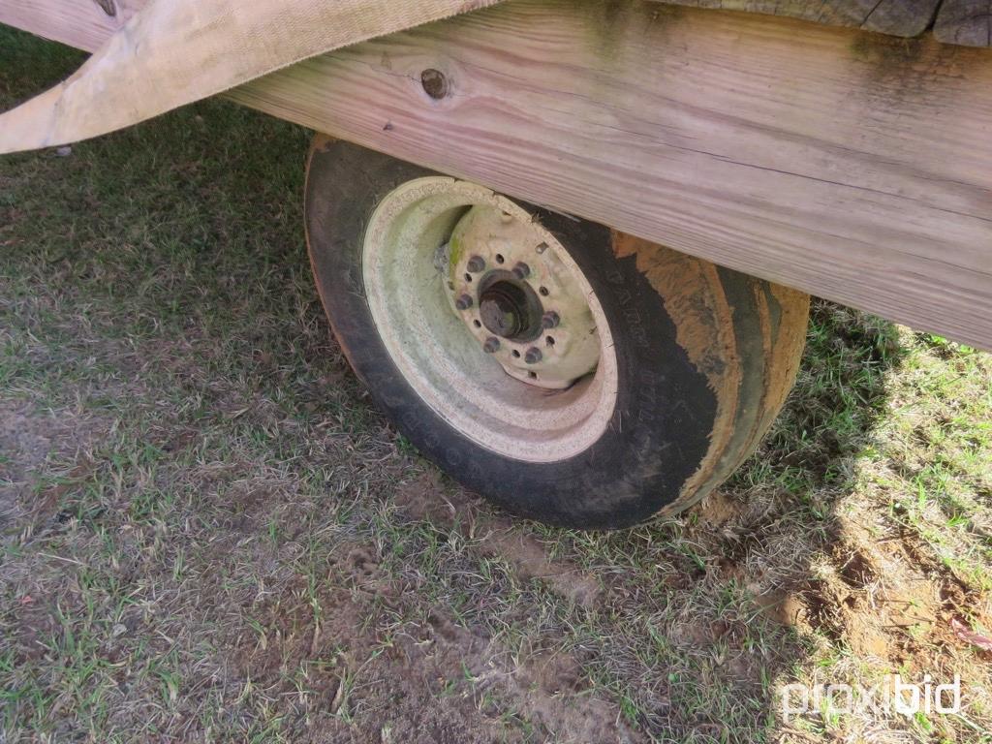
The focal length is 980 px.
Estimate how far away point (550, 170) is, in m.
0.906
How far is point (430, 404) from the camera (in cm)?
137.4
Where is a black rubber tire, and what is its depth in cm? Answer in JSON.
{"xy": [659, 339], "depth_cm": 106.7}
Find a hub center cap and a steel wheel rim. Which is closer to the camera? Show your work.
Hub center cap: at (507, 310), depth ≈ 123.9 cm
Steel wheel rim: at (455, 337), depth ≈ 138.3 cm
Depths: 123.9 < 138.3
Closer: hub center cap
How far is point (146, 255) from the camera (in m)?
1.737
